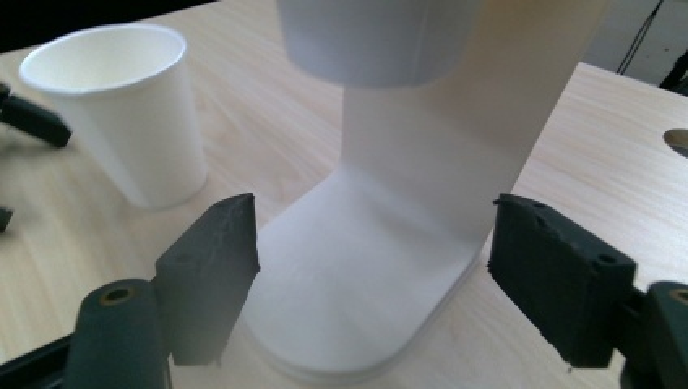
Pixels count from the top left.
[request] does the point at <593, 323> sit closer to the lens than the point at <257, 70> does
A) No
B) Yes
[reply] B) Yes
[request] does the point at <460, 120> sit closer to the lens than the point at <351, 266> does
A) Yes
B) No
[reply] A) Yes
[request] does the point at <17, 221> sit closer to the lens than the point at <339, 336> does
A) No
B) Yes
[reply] A) No
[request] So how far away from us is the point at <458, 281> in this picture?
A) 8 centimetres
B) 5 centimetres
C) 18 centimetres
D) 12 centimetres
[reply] C) 18 centimetres
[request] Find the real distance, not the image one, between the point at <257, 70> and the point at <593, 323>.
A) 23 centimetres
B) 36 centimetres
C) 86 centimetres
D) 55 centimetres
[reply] B) 36 centimetres
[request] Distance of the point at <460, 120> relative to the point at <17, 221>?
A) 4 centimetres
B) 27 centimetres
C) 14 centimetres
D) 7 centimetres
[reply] B) 27 centimetres
